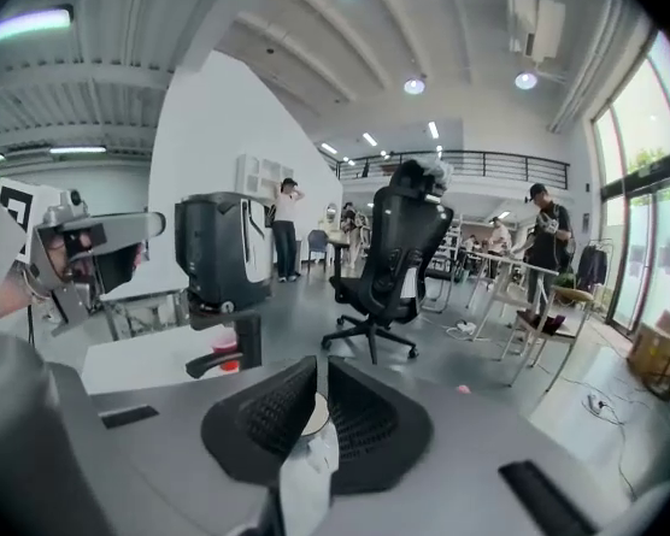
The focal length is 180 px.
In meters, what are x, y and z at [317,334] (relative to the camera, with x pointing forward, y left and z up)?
(1.382, 0.135, -0.525)

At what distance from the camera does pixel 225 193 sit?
4.398 ft

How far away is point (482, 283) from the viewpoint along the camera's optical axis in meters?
3.592

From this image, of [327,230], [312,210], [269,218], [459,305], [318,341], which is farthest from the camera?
[327,230]

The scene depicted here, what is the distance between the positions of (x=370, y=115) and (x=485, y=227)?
18.442 feet

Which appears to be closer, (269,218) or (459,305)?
(459,305)

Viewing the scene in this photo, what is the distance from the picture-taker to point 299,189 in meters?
2.811

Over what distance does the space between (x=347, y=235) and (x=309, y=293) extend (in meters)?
2.632

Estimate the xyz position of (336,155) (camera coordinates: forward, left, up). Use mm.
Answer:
(7175, -120, 4879)

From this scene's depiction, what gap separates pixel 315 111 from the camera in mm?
5658

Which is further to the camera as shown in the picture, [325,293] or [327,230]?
[327,230]

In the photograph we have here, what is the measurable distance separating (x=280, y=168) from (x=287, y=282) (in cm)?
204.0

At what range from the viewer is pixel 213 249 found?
51.00 inches

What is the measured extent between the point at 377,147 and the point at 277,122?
4963 mm

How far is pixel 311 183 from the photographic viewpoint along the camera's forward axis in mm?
3677

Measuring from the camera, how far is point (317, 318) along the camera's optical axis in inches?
64.48

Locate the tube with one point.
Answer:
(307,470)

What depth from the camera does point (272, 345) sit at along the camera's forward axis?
3.821 ft
